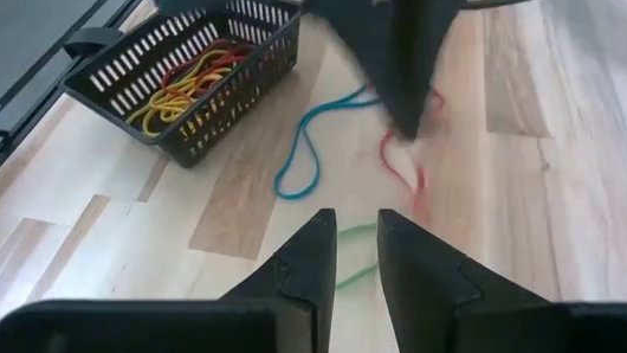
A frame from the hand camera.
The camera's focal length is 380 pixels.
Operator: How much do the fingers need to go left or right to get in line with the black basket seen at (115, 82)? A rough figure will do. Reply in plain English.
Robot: Close to 7in left.
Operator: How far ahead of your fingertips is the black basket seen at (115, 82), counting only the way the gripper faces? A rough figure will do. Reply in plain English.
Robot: Approx. 8in.
